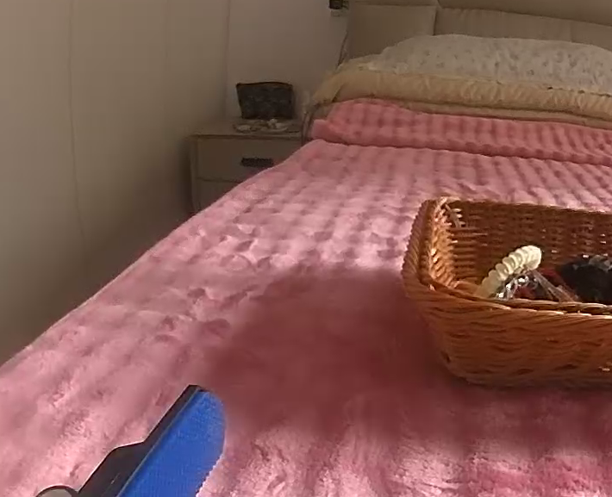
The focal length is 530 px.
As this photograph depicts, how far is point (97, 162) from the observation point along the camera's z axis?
1345mm

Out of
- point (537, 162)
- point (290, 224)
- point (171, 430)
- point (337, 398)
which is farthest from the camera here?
point (537, 162)

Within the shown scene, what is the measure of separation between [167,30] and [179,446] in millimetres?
1681

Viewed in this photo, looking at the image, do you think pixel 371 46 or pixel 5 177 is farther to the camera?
pixel 371 46

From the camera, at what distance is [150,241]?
1.64 metres

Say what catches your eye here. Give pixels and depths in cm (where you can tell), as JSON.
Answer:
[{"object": "cream coil bracelet", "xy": [511, 265]}, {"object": "headboard", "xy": [575, 7], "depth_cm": 145.7}]

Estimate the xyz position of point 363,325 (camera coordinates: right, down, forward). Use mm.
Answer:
(36, 49, 335)

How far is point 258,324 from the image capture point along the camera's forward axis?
1.115ft

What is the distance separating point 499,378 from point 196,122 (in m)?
1.74

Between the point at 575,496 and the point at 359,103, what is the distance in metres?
1.02

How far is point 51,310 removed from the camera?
47.31 inches

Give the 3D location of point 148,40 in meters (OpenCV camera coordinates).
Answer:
(-0.500, -0.607, 1.473)

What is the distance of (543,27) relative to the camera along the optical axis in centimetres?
148.8

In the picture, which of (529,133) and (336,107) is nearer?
(529,133)

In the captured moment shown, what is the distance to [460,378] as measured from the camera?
275mm

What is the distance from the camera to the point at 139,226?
5.167 feet

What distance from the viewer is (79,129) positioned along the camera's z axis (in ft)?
4.09

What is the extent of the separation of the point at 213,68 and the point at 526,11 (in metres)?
1.13
